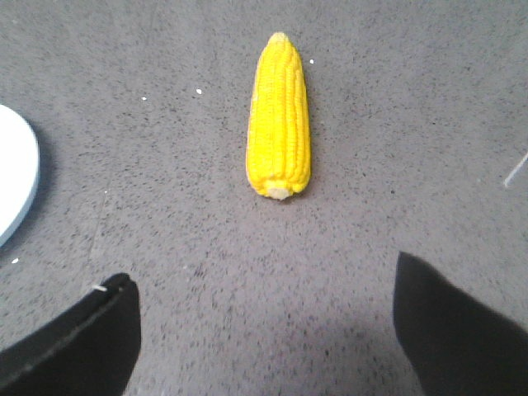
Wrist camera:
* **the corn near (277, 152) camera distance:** 12.0 in
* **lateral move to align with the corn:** Right: 0.3 in
